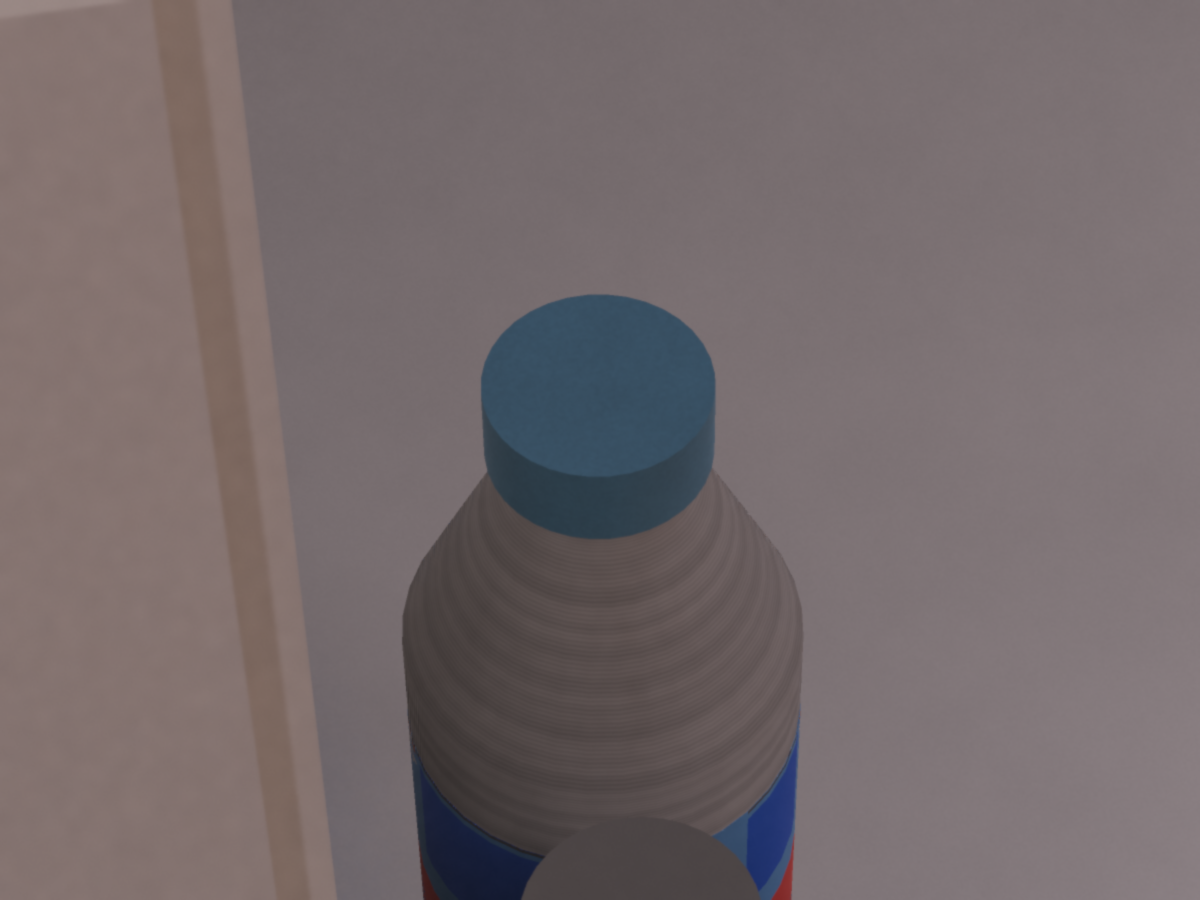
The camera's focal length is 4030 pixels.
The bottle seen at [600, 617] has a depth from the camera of 525 mm.
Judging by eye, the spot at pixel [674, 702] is 534 mm from the camera.
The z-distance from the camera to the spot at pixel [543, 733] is 535 mm.
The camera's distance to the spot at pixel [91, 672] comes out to 326 mm.
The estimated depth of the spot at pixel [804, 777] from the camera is 684 mm.
